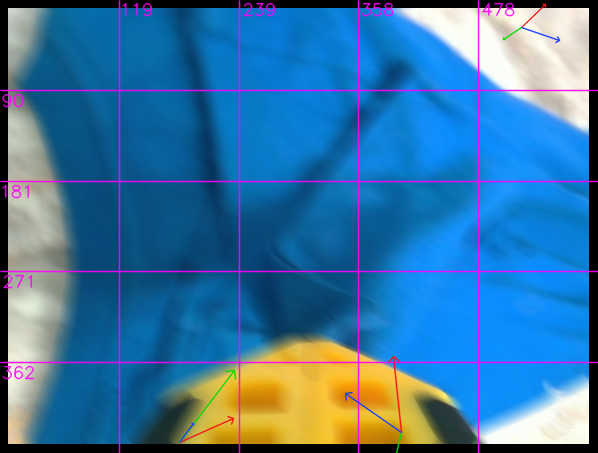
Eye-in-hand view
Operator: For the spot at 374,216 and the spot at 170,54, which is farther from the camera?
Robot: The spot at 374,216
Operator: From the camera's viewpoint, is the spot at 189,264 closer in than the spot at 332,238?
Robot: Yes
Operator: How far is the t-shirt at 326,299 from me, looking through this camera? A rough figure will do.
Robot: 123mm
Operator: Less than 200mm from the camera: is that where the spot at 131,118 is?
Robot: Yes
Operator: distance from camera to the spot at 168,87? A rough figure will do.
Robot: 138mm
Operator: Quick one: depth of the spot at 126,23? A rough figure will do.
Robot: 129mm
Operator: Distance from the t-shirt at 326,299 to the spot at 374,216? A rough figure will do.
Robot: 63mm
